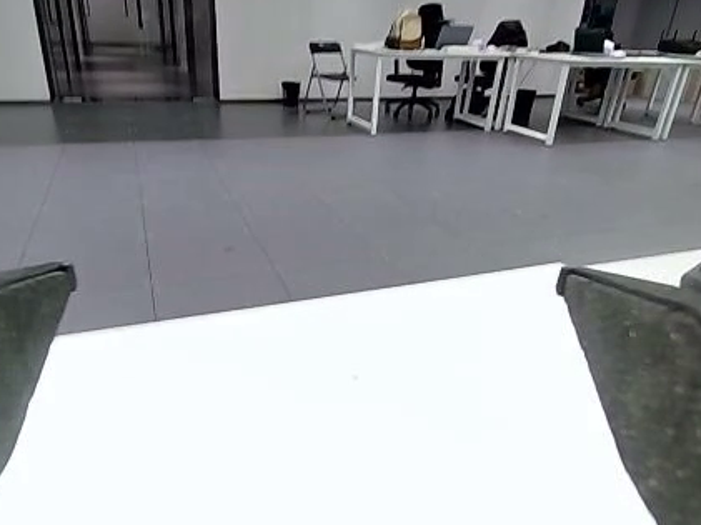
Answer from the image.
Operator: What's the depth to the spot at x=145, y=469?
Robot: 30.5 centimeters
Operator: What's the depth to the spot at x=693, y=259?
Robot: 66.5 centimeters
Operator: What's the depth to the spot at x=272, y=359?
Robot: 40.6 centimeters
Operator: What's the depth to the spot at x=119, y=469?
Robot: 30.3 centimeters
